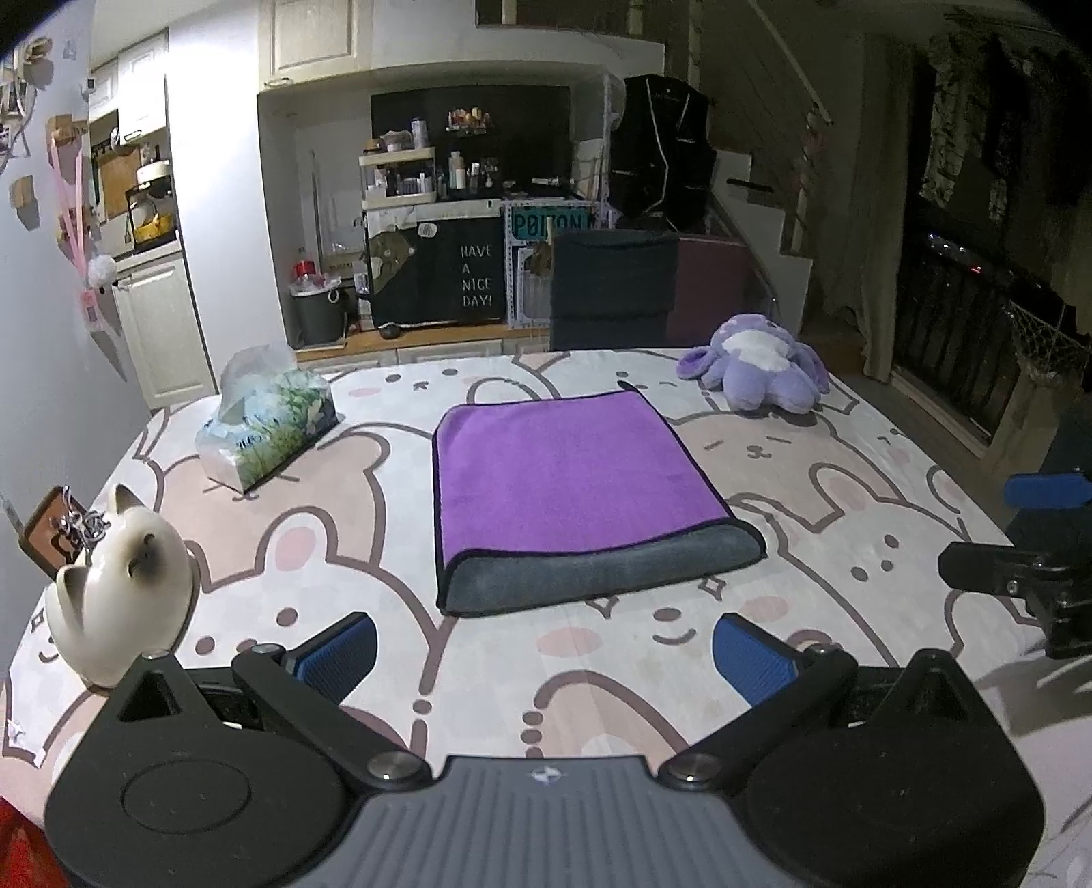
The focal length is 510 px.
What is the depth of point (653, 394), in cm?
70.4
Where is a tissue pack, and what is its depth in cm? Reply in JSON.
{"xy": [270, 424], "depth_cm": 52.0}
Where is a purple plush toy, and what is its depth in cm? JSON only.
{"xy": [758, 372], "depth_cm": 64.5}
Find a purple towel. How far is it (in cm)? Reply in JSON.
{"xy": [566, 470], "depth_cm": 54.8}
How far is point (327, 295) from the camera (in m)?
2.014
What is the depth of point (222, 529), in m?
0.469
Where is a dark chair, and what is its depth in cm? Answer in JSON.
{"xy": [614, 287], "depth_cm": 134.6}
